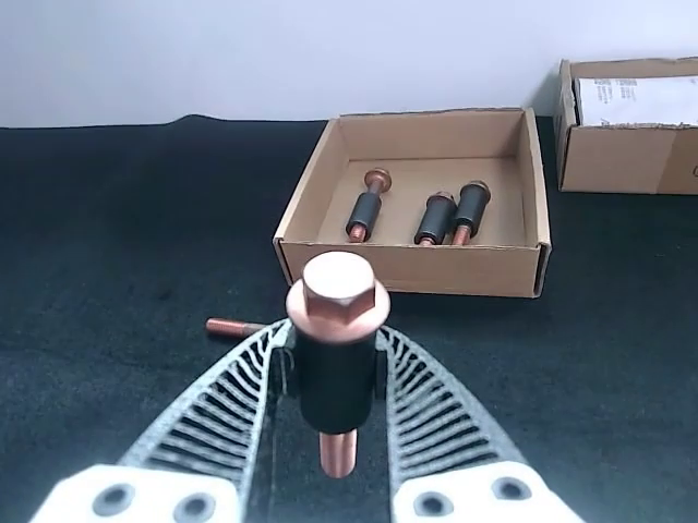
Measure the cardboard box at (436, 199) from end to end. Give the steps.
Actual span ≈ 15.4 cm
Edges: (293, 195), (546, 203)
Apparent span = √((546 - 293)² + (203 - 195)²) = 253 px
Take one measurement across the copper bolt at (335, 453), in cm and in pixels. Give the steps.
Actual span ≈ 1.0 cm
Edges: (320, 453), (356, 453)
Apparent span = 356 - 320 = 36 px
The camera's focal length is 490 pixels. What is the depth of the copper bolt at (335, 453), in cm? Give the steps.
Distance from the camera = focal length × actual span / apparent span = 490 × 1.0 / 36 = 13.6 cm
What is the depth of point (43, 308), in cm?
34.4
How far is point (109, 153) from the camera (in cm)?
51.2
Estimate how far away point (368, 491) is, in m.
0.222
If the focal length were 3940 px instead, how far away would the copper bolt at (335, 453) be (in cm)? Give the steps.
Distance from the camera = focal length × actual span / apparent span = 3940 × 1.0 / 36 = 109.4 cm
